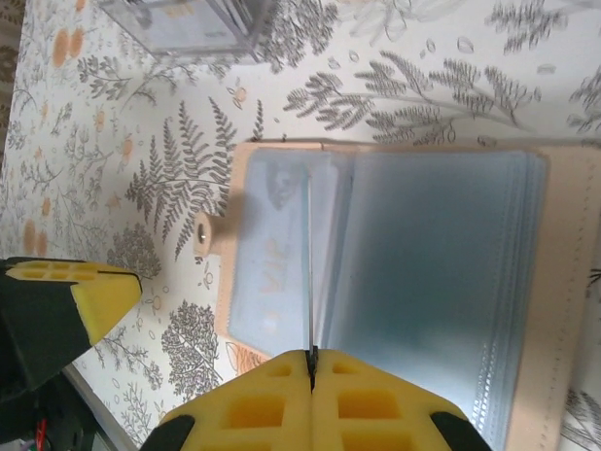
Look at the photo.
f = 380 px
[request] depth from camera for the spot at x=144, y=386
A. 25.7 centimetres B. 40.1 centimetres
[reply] A.
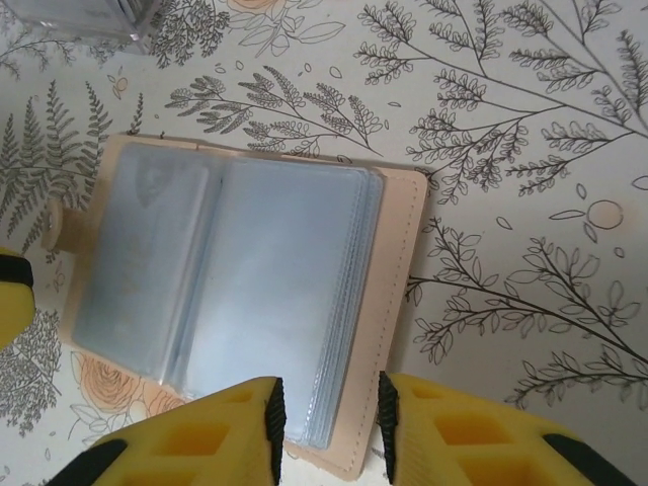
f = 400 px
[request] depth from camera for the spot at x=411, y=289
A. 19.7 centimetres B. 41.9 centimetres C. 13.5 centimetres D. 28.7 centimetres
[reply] C.
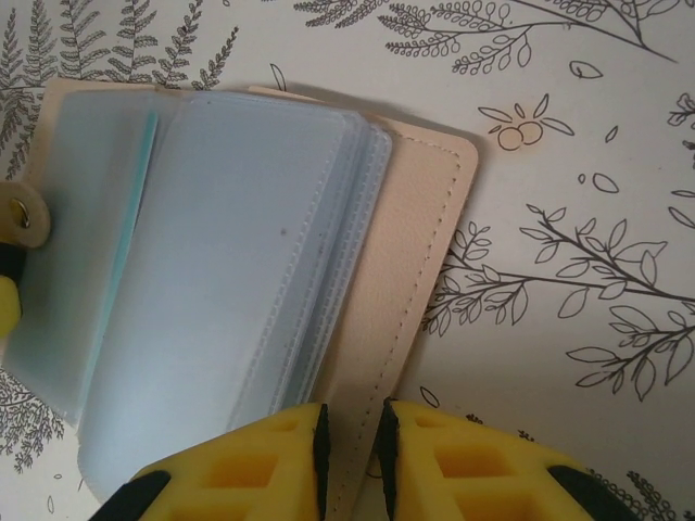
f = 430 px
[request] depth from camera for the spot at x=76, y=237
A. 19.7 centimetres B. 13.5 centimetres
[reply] B.
